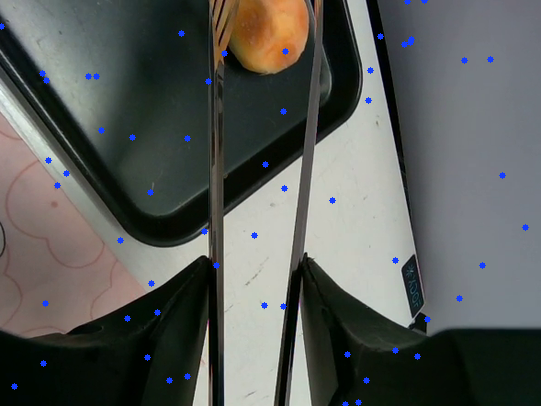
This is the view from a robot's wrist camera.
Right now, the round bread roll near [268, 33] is 166 millimetres from the gripper tips.
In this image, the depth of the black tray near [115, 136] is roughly 225 millimetres.
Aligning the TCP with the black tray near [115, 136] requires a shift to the left.
